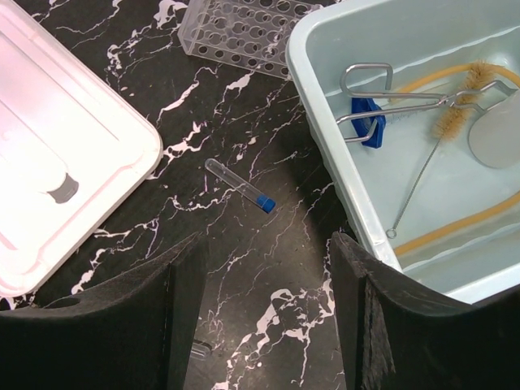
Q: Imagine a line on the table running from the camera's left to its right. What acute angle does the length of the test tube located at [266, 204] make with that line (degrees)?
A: Approximately 37 degrees.
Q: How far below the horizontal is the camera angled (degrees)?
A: Approximately 79 degrees.
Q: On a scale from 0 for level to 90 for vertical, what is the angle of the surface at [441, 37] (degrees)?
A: Approximately 87 degrees.
